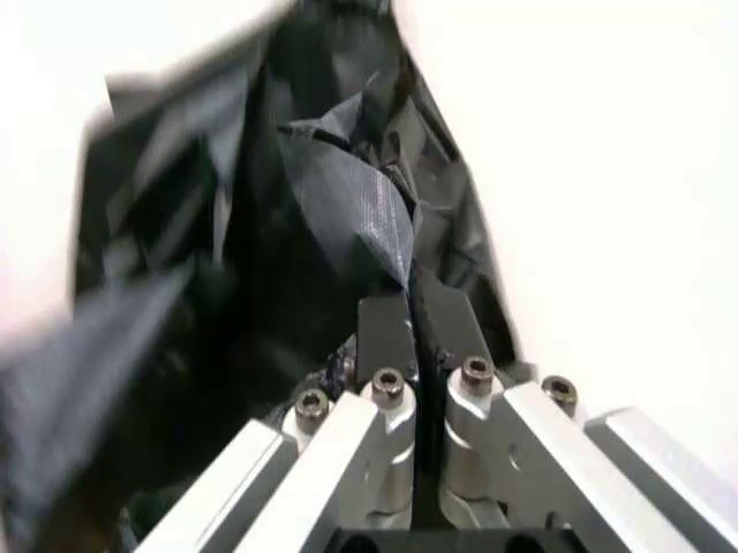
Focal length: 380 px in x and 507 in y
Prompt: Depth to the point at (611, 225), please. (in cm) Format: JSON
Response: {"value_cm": 31.1}

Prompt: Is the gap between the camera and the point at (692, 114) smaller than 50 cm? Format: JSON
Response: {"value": true}

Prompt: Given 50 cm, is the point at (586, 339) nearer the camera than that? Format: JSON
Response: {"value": true}

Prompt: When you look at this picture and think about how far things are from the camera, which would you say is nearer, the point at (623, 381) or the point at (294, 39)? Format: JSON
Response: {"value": "point at (294, 39)"}

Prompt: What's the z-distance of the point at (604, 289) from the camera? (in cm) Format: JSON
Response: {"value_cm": 31.8}

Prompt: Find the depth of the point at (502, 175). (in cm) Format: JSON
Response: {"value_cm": 30.9}

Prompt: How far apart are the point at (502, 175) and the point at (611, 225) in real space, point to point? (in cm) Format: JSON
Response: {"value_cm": 9.8}

